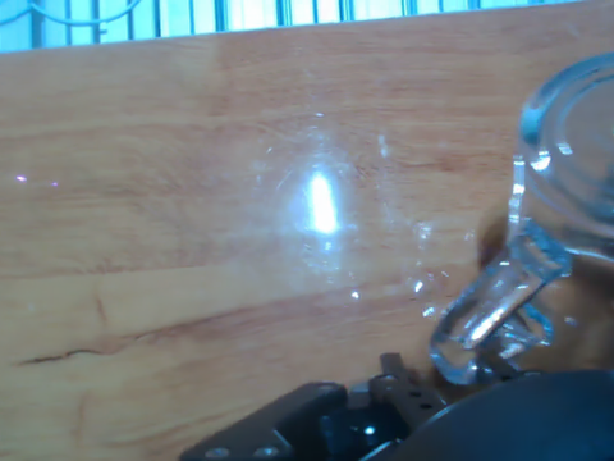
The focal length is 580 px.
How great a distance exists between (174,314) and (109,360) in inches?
2.16

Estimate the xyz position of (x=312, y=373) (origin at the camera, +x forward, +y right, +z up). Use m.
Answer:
(0.396, 0.004, -0.098)

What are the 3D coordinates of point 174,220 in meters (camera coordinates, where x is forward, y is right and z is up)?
(0.415, -0.093, 0.007)

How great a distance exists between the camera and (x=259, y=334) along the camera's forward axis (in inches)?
15.83

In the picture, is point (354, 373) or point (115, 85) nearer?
point (354, 373)

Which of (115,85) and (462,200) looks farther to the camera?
(115,85)

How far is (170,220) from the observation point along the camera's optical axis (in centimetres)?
41.5

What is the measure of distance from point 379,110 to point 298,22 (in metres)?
0.088

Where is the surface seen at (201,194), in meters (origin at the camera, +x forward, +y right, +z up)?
(0.414, -0.074, 0.026)

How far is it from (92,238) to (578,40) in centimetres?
36.8

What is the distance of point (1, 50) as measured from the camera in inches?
17.42

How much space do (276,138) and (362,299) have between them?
0.419ft

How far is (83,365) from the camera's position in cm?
41.3

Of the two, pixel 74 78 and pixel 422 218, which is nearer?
pixel 422 218

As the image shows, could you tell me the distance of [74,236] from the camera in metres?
0.421

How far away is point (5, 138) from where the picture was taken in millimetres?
432

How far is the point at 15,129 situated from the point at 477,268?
343 millimetres

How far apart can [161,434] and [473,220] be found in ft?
0.851

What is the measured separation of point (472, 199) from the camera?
0.394 metres

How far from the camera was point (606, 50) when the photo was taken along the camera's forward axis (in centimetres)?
39.2

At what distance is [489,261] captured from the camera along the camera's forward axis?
1.278 ft
